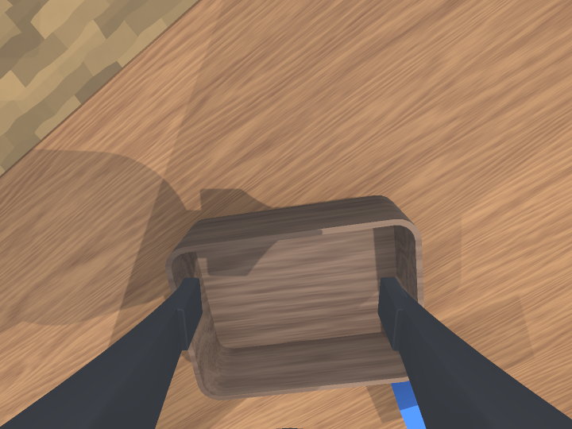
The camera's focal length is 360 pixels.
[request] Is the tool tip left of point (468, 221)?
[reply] yes
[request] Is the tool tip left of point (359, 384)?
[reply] yes
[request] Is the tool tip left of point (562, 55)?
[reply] yes
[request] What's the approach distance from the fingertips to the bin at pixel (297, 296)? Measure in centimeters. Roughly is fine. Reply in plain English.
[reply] Looking down the gripper's axis, the fingertips are behind the bin at pixel (297, 296) by 12 cm.
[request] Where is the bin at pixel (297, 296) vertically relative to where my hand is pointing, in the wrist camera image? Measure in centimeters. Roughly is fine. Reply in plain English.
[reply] In the wrist camera image, the vertical offset of the bin at pixel (297, 296) from the gripper's pointing line is 7 cm down.
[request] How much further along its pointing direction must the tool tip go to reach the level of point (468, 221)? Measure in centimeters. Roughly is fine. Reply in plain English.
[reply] The approach depth from the fingertips to point (468, 221) is about 12 cm.
